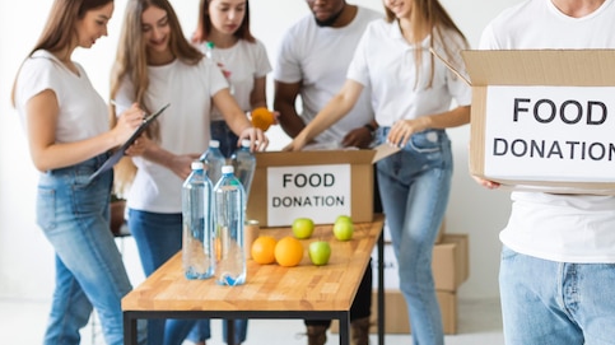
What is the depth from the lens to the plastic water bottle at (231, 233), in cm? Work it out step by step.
Opposite edges: (228, 164), (229, 286)
Physical size across the line of sight ≈ 29.6 cm
Size in the image = sqrt((229 - 228)^2 + (286 - 164)^2) = 122 px
Focal length ≈ 960 px
Distance from the camera = focal length * physical size / size in the image = 960 * 29.6 / 122 = 232.9 cm
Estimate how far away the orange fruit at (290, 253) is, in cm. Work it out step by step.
Opposite edges: (289, 236), (289, 267)
Physical size across the line of sight ≈ 8.0 cm
Size in the image = 267 - 236 = 31 px
Distance from the camera = focal length * physical size / size in the image = 960 * 8.0 / 31 = 247.7 cm
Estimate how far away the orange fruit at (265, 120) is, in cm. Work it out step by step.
Opposite edges: (250, 118), (276, 118)
Physical size across the line of sight ≈ 9.6 cm
Size in the image = 276 - 250 = 26 px
Distance from the camera = focal length * physical size / size in the image = 960 * 9.6 / 26 = 354.5 cm
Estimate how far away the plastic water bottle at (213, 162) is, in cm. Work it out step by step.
Opposite edges: (210, 140), (213, 185)
Physical size across the line of sight ≈ 14.0 cm
Size in the image = sqrt((213 - 210)^2 + (185 - 140)^2) = 45 px
Distance from the camera = focal length * physical size / size in the image = 960 * 14.0 / 45 = 298.7 cm
